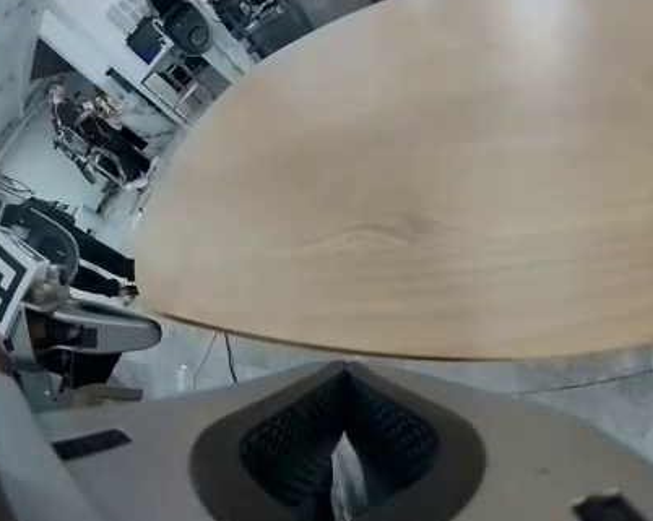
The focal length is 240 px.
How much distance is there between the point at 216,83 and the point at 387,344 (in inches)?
140.87

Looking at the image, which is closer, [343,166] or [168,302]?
[343,166]

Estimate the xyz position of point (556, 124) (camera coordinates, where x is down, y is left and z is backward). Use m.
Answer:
(-0.078, -0.135, -0.096)

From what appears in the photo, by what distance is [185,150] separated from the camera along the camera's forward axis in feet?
1.325

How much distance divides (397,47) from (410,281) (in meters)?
0.245

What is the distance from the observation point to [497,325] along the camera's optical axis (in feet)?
0.297

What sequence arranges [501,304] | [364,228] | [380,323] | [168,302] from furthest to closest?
[168,302]
[364,228]
[380,323]
[501,304]

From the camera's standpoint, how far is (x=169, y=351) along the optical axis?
40.74 inches

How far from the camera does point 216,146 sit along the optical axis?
0.315 m

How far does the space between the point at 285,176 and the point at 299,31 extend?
8.684 ft

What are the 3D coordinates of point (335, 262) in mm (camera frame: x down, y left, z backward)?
(1, -5, -145)

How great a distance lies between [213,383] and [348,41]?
1.037 meters

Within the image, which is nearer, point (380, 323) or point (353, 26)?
point (380, 323)

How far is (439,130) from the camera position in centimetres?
13.7

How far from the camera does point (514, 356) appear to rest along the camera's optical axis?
0.083 metres

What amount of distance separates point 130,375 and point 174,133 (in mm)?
2948

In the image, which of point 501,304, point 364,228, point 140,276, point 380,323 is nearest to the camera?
point 501,304

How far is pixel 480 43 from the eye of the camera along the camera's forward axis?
143 millimetres

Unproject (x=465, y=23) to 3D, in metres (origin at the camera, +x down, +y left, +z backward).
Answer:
(-0.242, -0.141, -0.160)

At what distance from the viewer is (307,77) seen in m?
0.259

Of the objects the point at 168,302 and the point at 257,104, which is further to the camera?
the point at 257,104

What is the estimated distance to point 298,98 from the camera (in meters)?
0.246

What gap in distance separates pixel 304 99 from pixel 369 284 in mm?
223
